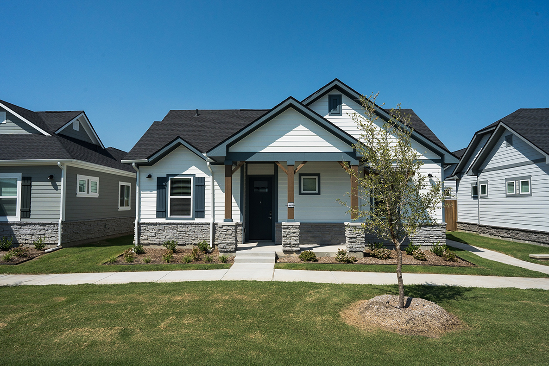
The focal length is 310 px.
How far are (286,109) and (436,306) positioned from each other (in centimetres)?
801

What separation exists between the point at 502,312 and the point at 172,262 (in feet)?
29.8

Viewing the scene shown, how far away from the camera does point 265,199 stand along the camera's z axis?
13.4m

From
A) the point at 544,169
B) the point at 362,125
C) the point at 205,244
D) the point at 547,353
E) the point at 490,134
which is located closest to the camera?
the point at 547,353

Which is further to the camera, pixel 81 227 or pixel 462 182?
pixel 462 182

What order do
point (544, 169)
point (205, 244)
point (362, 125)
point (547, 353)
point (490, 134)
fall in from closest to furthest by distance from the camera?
point (547, 353) → point (362, 125) → point (205, 244) → point (544, 169) → point (490, 134)

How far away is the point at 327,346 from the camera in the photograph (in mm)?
4647

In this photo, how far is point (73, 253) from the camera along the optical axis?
38.8ft

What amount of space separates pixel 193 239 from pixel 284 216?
12.6ft

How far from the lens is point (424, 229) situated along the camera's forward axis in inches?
474

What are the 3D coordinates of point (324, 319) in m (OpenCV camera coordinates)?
(0.92, 2.50, 5.60)

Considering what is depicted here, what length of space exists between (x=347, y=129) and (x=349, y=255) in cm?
550

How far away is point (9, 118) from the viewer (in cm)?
1499

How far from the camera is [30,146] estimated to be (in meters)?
13.7

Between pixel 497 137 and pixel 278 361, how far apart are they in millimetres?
17671

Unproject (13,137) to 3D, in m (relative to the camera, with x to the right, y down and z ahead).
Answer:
(-12.28, -2.13, 14.51)

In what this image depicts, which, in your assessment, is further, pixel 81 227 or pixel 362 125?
pixel 81 227

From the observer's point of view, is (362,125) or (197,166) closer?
(362,125)

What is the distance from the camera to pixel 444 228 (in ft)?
39.4

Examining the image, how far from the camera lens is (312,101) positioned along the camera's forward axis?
1326 cm

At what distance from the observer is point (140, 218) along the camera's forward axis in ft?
42.4

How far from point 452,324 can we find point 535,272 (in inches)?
242

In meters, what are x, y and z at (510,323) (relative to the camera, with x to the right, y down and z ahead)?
(4.20, 2.49, 5.44)
